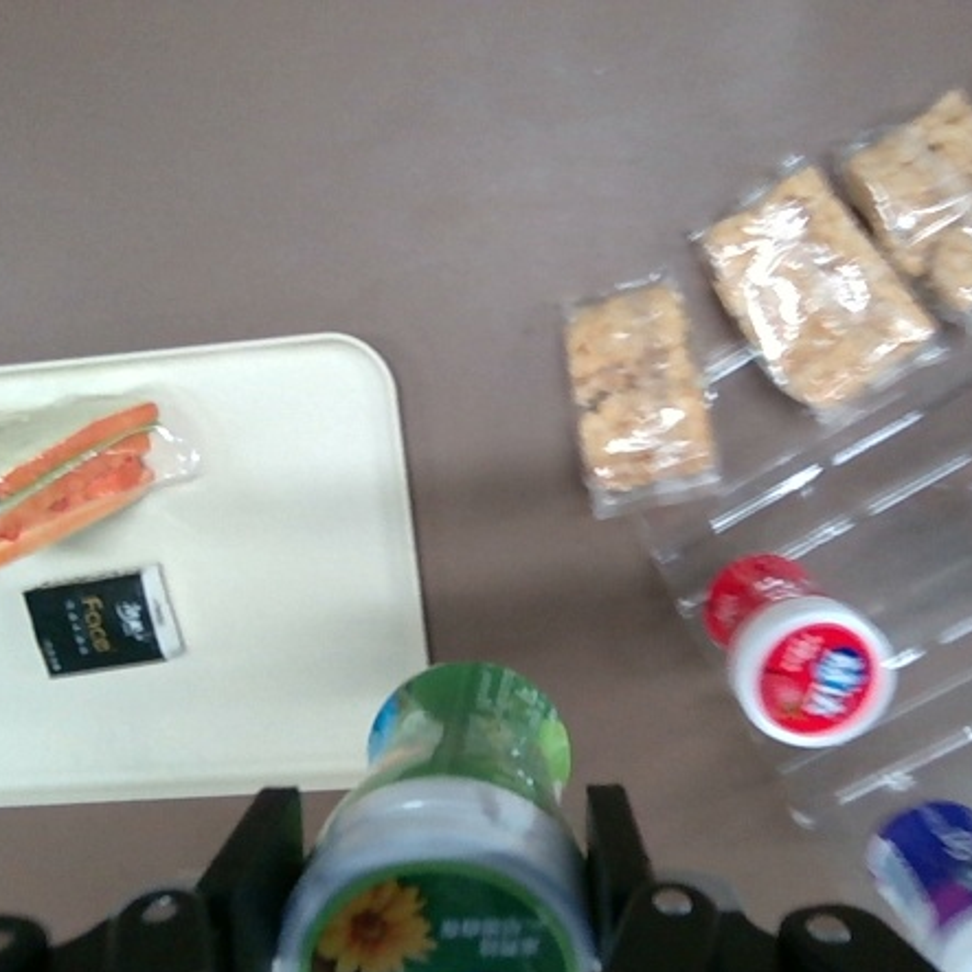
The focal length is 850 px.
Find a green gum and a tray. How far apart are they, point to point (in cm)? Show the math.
Green gum: pixel (435, 887), depth ≈ 13.3 cm
Tray: pixel (284, 549), depth ≈ 48.6 cm
Offset across the image ≈ 12.3 cm
Depth offset = 48.6 - 13.3 = 35.3 cm
Distance = √(offset across the image² + depth offset²) = √(12.3² + 35.3²) = 37.4 cm
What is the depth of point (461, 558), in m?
0.483
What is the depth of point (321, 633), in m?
0.496
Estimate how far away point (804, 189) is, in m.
0.402
